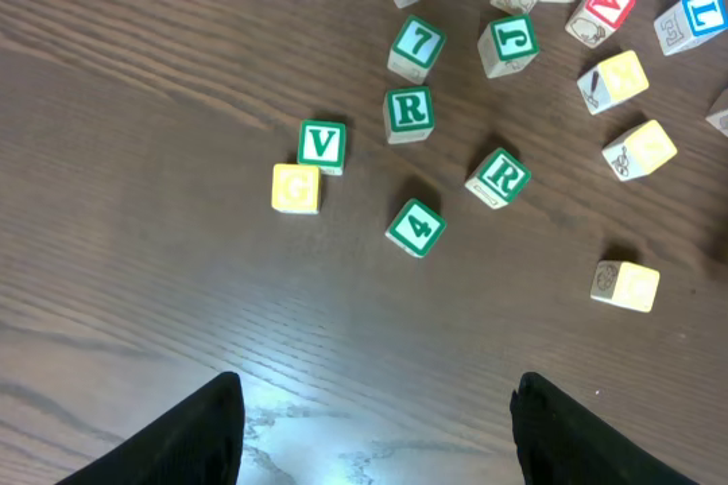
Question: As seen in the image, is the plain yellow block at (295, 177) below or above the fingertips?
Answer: above

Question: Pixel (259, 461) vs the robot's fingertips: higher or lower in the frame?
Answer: lower

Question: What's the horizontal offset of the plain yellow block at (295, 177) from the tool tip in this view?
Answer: left 5.3 centimetres

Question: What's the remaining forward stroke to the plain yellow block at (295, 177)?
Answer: 21.2 centimetres

